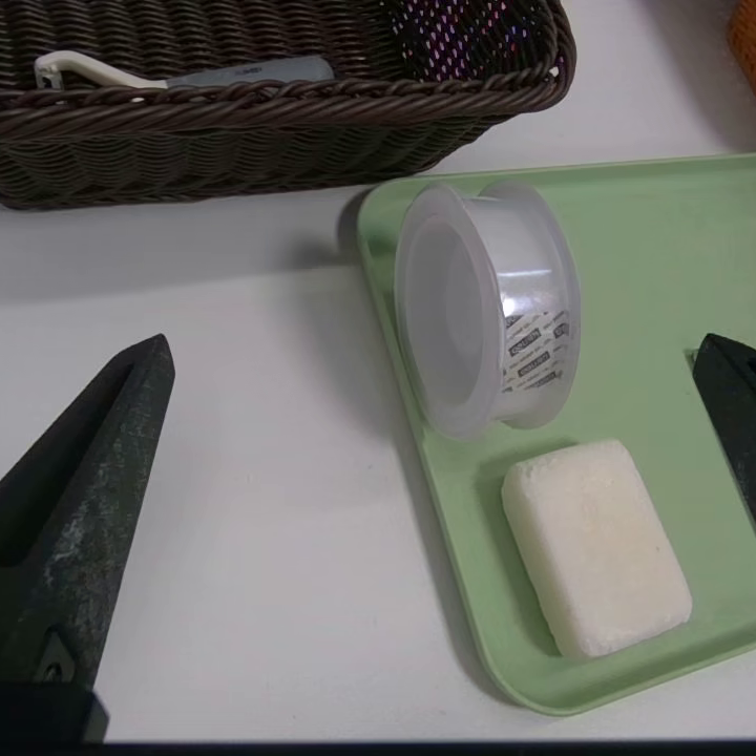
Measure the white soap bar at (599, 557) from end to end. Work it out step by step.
Actual span ≈ 8.3 cm
Edge pixels: (558, 451), (632, 643)
Span in pixels = sqrt((632 - 558)^2 + (643 - 451)^2) = 206 px
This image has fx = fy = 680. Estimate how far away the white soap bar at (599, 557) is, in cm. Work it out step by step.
Depth = focal length * actual span / span in pixels = 680 * 8.3 / 206 = 27.4 cm
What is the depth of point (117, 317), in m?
0.313
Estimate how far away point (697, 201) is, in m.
0.420
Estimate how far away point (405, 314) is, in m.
0.324
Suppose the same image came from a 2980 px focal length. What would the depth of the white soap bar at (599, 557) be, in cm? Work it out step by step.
Depth = focal length * actual span / span in pixels = 2980 * 8.3 / 206 = 120.1 cm
